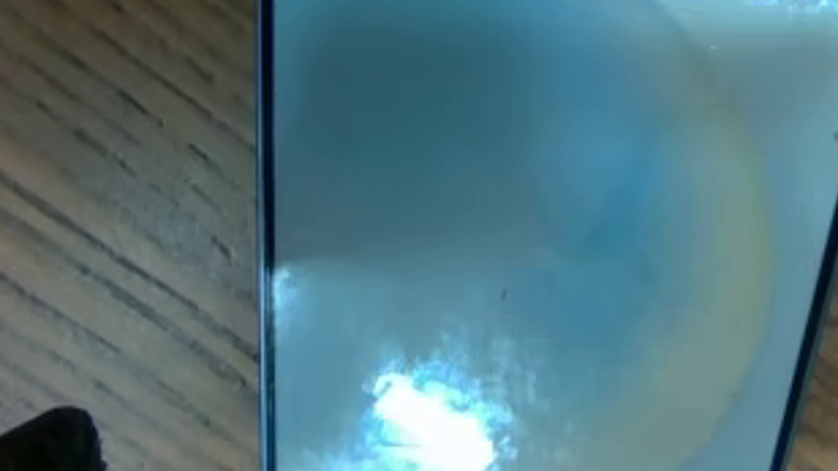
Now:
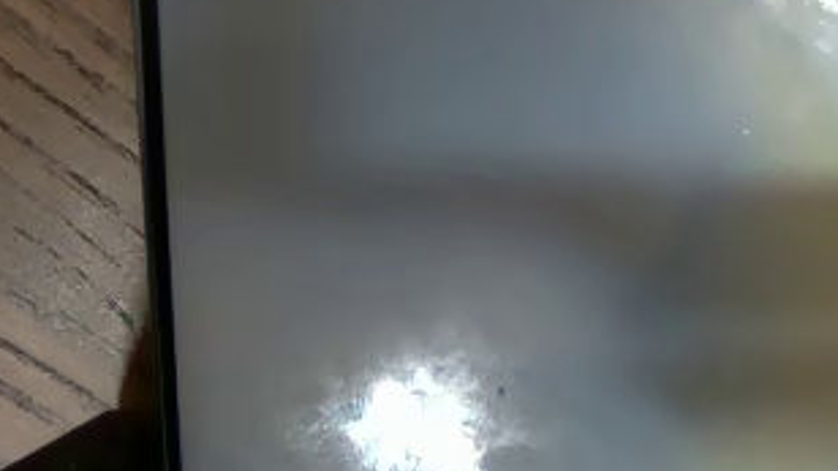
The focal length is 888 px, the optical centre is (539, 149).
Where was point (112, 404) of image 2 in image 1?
[211, 312]
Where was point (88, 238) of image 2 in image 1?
[199, 191]
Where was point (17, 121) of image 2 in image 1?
[154, 107]
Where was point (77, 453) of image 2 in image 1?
on the gripper
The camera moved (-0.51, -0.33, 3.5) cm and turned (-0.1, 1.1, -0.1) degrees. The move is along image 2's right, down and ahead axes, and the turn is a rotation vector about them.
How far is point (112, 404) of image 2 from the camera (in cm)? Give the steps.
Match in image 1: (211, 312)
Lens distortion: small
Without the rotation = (211, 312) rotated by (0.1, -1.1, 0.1) degrees = (191, 311)
Disparity in y = 311 - 404 = -93 px
Pixels from centre = 311 - 149 = 162 px
Depth = (focal length * move down - pixels from centre * move ahead) / disparity = (888 * (-0.33) - 162 * 3.5) / (-93) = (-293.04 - 567) / (-93) = -860.04 / (-93) = 9.2 cm
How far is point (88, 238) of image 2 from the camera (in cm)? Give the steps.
Match in image 1: (199, 191)
Lens distortion: small
Without the rotation = (199, 191) rotated by (0.1, -1.1, 0.1) degrees = (179, 189)
Disparity in x = 179 - 88 = 91 px
Pixels from centre = 179 - 539 = -360 px
Depth = (focal length * move right - pixels from centre * move ahead) / disparity = (888 * (-0.51) - (-360) * 3.5) / 91 = (-452.88 - (-1260)) / 91 = 807.12 / 91 = 8.9 cm
